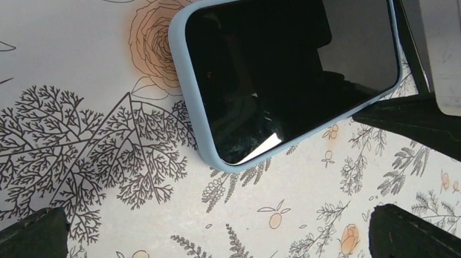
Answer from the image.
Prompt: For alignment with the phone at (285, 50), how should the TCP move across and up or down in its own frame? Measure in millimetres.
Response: The sideways and vertical offset from the gripper's axis to the phone at (285, 50) is 33 millimetres to the right and 31 millimetres up.

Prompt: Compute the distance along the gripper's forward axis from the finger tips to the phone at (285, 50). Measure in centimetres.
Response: About 8.2 centimetres along the axis.

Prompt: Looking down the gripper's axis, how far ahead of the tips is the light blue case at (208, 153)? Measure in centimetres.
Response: That'd be 4.4 centimetres.

